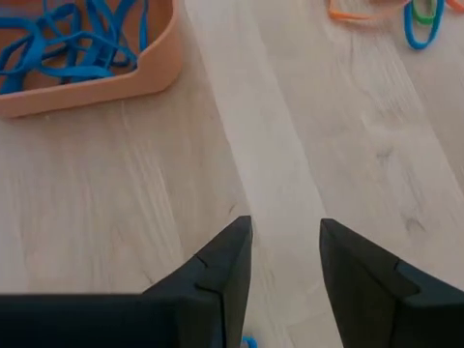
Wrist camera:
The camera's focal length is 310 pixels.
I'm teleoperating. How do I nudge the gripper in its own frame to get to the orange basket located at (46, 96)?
Left 0.133 meters; up 0.036 meters; forward 0.088 meters
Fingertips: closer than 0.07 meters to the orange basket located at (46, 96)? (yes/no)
No
